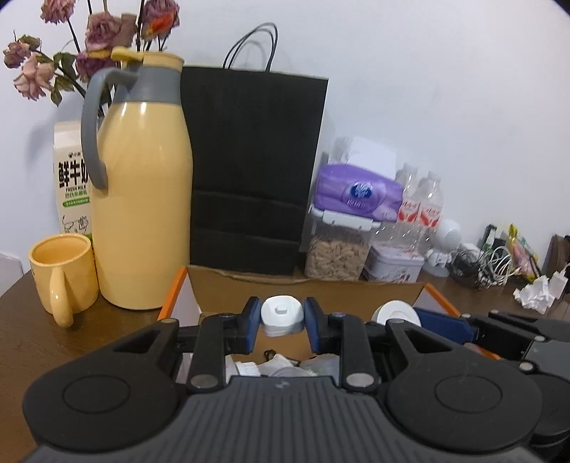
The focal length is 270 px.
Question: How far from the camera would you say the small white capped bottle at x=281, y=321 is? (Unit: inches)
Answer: 5.4

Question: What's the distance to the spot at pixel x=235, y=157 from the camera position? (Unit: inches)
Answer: 15.4

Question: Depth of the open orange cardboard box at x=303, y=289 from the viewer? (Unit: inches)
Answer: 12.5

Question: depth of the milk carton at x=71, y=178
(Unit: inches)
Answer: 12.1

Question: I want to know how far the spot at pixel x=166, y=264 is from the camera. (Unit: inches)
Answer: 12.0

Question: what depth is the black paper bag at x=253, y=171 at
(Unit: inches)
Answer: 15.7

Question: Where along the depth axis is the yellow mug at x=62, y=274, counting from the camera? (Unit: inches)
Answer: 8.7

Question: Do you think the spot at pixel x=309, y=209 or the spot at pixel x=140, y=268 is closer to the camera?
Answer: spot at pixel x=140, y=268

